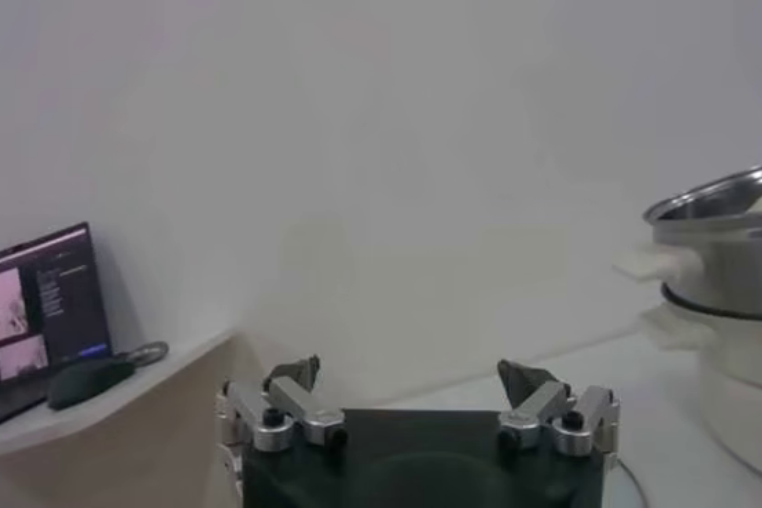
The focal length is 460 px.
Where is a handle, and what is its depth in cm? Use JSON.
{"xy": [668, 264], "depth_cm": 33.6}
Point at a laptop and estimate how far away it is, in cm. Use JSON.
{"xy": [26, 311], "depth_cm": 81.0}
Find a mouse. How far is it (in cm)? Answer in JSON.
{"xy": [91, 376], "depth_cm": 54.5}
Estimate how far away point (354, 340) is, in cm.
76.4
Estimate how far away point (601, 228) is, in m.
0.687
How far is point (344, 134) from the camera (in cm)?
72.5
